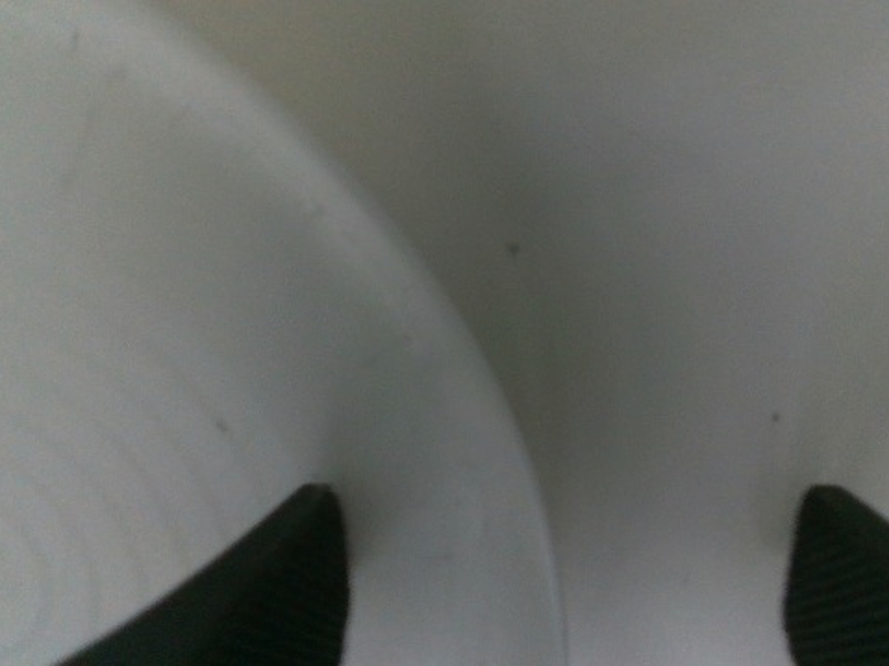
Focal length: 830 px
Measured sideways from the fingers, the position of the white bowl located at [171, 407] is 6 centimetres to the left.
Depth-wise, along the approach, the white bowl located at [171, 407] lies in front of the fingers by 1 centimetre.
